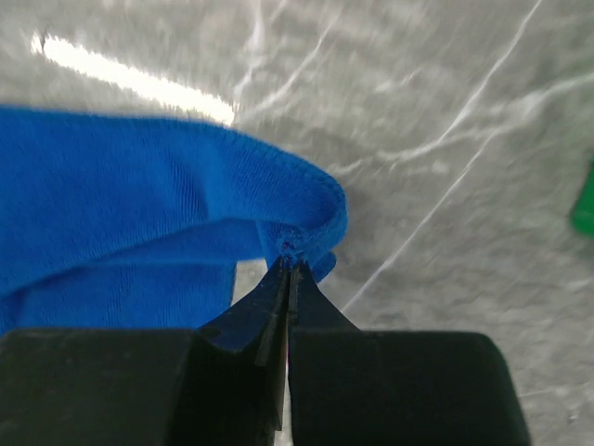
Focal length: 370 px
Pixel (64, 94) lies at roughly 169 mm from the camera.
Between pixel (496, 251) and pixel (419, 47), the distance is 113 mm.
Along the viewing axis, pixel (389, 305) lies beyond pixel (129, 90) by 27 mm.
